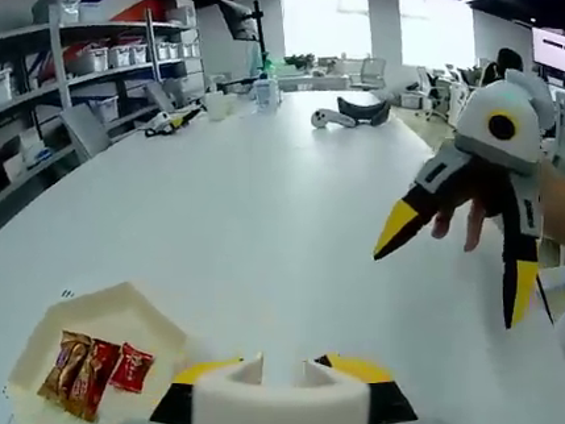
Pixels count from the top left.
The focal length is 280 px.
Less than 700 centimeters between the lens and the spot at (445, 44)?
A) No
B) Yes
B) Yes

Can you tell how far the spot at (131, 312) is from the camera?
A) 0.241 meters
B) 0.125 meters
A) 0.241 meters

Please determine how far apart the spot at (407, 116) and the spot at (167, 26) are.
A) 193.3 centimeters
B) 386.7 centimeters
B) 386.7 centimeters

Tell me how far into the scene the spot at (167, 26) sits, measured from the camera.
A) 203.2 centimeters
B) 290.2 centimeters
B) 290.2 centimeters

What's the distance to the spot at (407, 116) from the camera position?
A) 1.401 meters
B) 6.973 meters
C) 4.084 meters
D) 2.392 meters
C) 4.084 meters

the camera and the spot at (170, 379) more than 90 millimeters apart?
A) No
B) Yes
B) Yes

